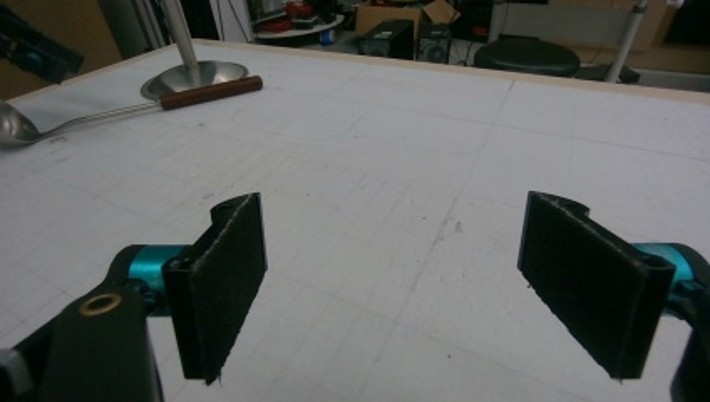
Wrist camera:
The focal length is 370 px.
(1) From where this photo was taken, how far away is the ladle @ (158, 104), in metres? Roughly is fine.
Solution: 0.45 m
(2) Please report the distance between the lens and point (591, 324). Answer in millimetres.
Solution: 78 mm
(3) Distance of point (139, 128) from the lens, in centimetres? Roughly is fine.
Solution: 41 cm
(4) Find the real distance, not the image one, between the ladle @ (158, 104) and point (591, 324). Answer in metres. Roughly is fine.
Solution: 0.50 m
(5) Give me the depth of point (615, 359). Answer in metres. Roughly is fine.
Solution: 0.07 m
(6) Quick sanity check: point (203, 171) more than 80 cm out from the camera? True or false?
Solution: false
